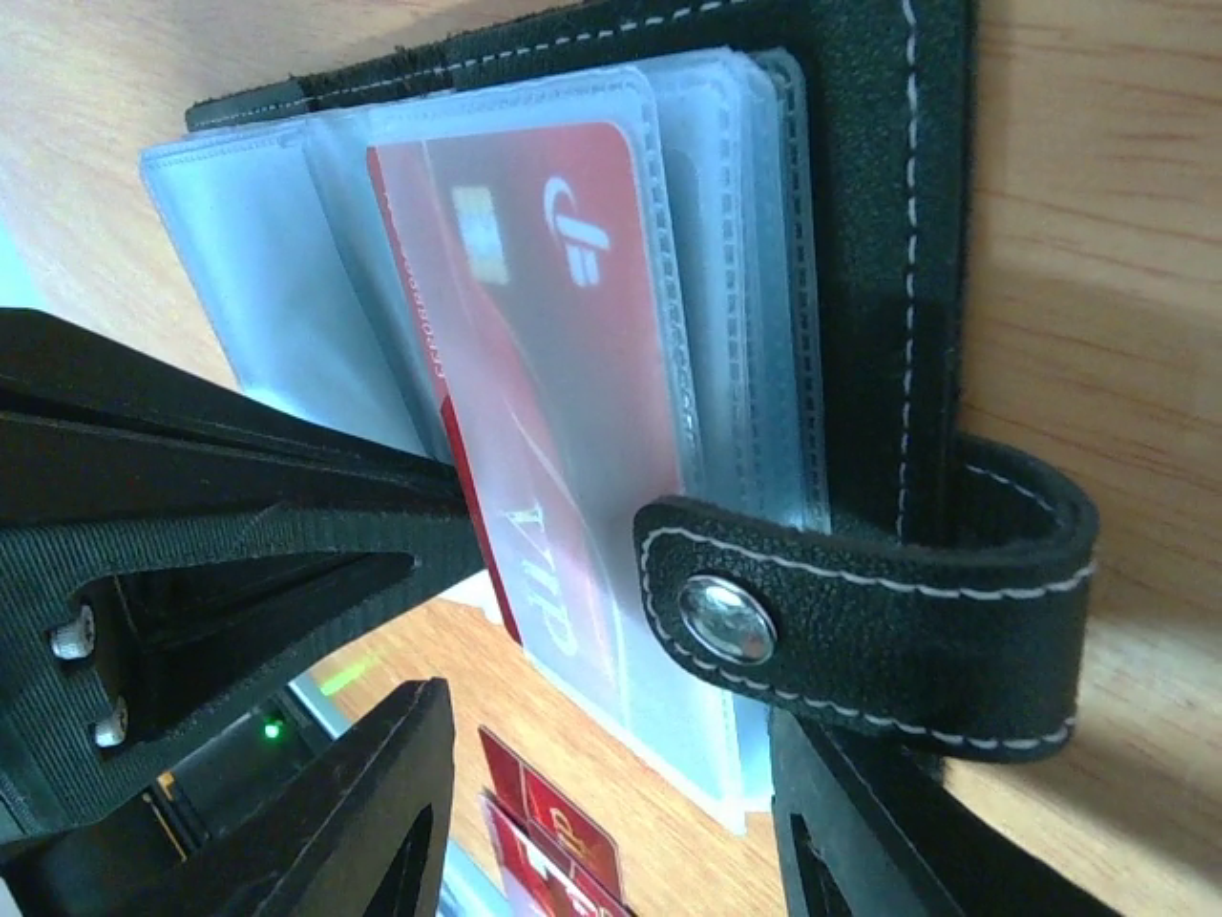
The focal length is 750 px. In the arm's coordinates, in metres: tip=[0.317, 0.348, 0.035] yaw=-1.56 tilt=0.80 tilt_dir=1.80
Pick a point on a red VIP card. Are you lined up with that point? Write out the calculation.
Red VIP card: pixel (516, 224)
Where the gripper would land if it went straight down: (654, 681)
Gap right in the picture: about -0.020 m
Gap up in the picture: about 0.056 m
Picture right, in the arm's axes = (cos(yaw), sin(yaw)) = (cos(-1.56), sin(-1.56)) = (0.011, -1.000)
Picture up, in the arm's axes = (-sin(yaw), cos(yaw)) = (1.000, 0.011)
Move = gap right * picture right + gap up * picture up = -0.020 * (0.011, -1.000) + 0.056 * (1.000, 0.011) = (0.056, 0.021) m
New position = tip + move = (0.317, 0.348) + (0.056, 0.021) = (0.373, 0.369) m
Length of the move = sqrt(0.056^2 + 0.021^2) = 0.060 m
Lined up (within 0.02 m)? 0.060 >= 0.02, so no
